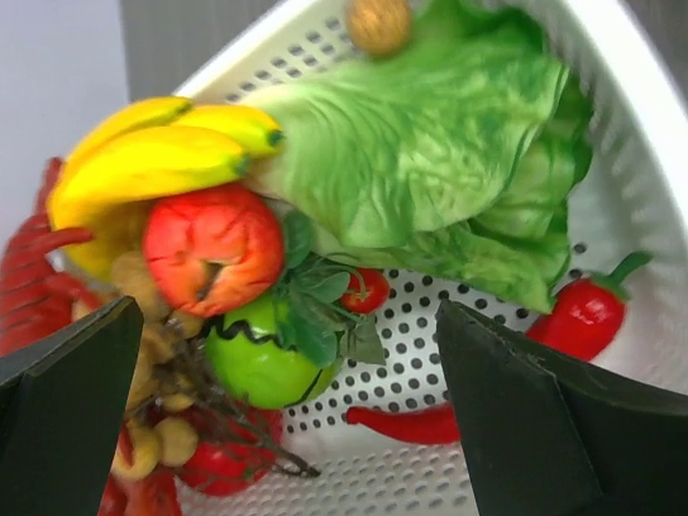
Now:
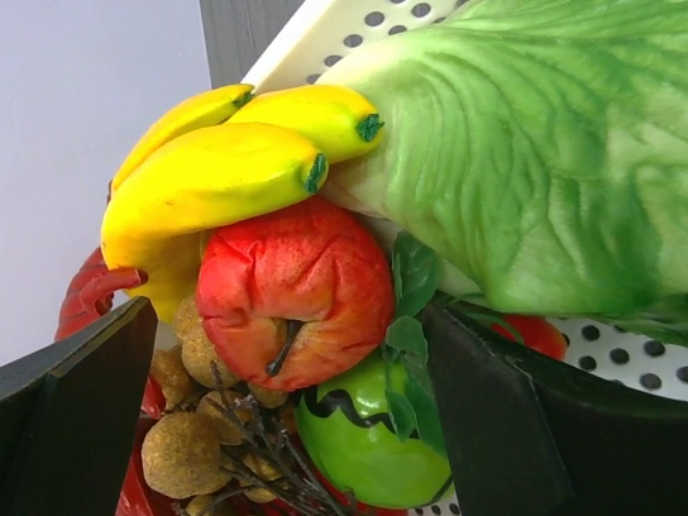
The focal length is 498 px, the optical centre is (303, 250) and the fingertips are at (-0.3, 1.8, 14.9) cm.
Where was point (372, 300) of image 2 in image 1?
[270, 251]
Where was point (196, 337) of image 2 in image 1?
[136, 280]
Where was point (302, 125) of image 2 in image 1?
[232, 132]
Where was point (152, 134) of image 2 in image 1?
[110, 126]
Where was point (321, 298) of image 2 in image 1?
[237, 248]
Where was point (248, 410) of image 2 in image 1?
[176, 331]
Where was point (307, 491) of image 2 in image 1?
[214, 396]
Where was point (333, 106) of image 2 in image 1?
[251, 121]
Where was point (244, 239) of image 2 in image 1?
[186, 205]
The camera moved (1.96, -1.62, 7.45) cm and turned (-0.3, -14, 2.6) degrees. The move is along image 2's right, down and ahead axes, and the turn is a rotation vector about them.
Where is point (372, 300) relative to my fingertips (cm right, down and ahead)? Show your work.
Same point in image 1: (270, 251)
Lens distortion: small
Without the rotation = (270, 251) rotated by (0.3, 14, -2.6) degrees = (393, 247)
Disparity in y = 247 - 300 = -53 px
Pixels from centre = 247 - 250 = -3 px
Depth = (focal length * move down - pixels from centre * move ahead) / disparity = (498 * (-1.62) - (-3) * 7.45) / (-53) = (-806.76 - (-22.35)) / (-53) = -784.41 / (-53) = 14.8 cm
Right of the camera = (x - centre x) * depth / focal length = (372 - 303) * 14.8 / 498 = 2.1 cm
Down from the camera = (y - centre y) * depth / focal length = (300 - 250) * 14.8 / 498 = 1.5 cm
From the fingertips = (right, down, depth) - fingertips = (2.1, 1.5, 14.8) - (-0.3, 1.8, 14.9) = (2.4, -0.3, -0.1) cm
Is that point where the fingertips would close? maybe
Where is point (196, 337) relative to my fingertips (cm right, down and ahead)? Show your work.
Same point in image 1: (136, 280)
Lens distortion: small
Without the rotation = (136, 280) rotated by (0.3, 14, -2.6) degrees = (265, 280)
Disparity in x = 265 - 196 = 69 px
Pixels from centre = 265 - 303 = -38 px
Depth = (focal length * move right - pixels from centre * move ahead) / disparity = (498 * 1.96 - (-38) * 7.45) / 69 = (976.08 - (-283.1)) / 69 = 1259.18 / 69 = 18.2 cm
Right of the camera = (x - centre x) * depth / focal length = (196 - 303) * 18.2 / 498 = -3.9 cm
Down from the camera = (y - centre y) * depth / focal length = (337 - 250) * 18.2 / 498 = 3.2 cm
From the fingertips = (right, down, depth) - fingertips = (-3.9, 3.2, 18.2) - (-0.3, 1.8, 14.9) = (-3.6, 1.4, 3.3) cm
Is that point where the fingertips would close? no
